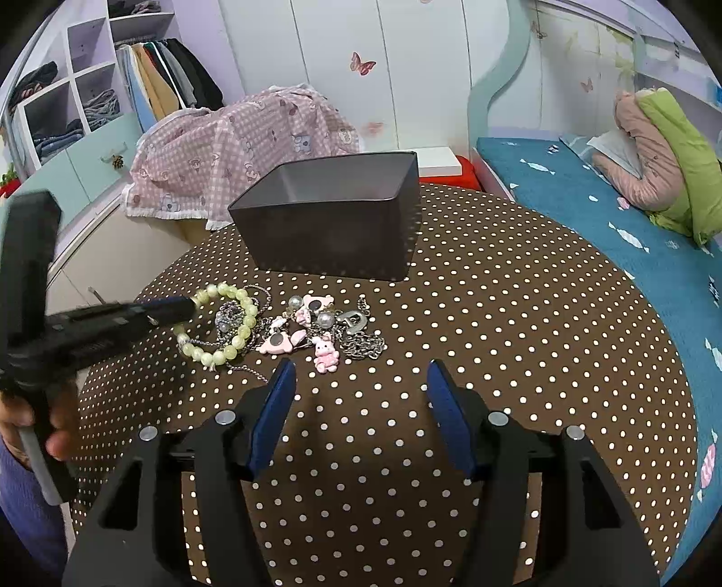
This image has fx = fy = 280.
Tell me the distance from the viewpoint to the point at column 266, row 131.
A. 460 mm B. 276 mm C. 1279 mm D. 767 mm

D

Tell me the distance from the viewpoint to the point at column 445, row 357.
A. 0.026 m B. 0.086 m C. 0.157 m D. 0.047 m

C

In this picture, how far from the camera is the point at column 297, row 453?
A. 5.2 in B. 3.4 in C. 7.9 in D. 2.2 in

A

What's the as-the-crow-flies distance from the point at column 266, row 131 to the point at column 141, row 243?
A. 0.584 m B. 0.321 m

A

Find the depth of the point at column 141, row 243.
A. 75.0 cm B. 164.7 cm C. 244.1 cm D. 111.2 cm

A

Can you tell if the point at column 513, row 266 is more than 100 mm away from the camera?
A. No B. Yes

B

